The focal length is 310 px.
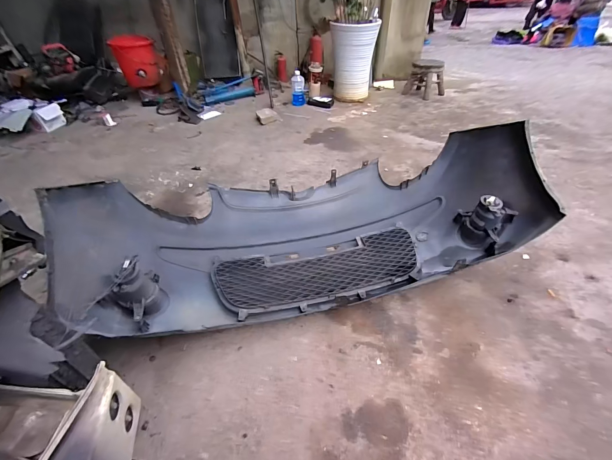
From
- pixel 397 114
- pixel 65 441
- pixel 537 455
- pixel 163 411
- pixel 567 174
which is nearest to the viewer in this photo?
pixel 65 441

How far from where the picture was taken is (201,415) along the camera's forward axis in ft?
2.80

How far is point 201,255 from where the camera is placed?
1.27 meters

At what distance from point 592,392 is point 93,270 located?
58.73 inches

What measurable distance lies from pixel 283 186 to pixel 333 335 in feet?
3.13

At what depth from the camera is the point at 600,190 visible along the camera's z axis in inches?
60.58

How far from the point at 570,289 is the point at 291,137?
5.932ft

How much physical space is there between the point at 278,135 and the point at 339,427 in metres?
1.95

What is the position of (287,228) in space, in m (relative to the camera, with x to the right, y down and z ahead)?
(-0.085, -0.006, 1.385)

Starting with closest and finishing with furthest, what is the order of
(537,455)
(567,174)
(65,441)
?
(65,441) → (537,455) → (567,174)

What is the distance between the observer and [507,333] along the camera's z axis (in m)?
0.98

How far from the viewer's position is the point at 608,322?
0.99 metres

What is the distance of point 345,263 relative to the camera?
3.901 feet

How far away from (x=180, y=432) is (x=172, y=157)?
5.773ft

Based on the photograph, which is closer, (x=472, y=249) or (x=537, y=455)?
(x=537, y=455)

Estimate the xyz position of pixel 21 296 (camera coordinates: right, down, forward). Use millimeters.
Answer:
(-551, 128, 592)

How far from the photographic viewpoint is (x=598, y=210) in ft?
4.79

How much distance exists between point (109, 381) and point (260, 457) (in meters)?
0.56

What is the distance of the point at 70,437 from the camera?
34.8 centimetres

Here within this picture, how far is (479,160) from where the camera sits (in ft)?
4.02

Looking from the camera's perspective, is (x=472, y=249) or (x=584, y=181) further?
(x=584, y=181)

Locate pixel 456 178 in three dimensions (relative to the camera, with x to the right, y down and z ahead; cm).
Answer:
(62.9, -21.6, 128.2)

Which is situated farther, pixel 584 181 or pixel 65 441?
pixel 584 181
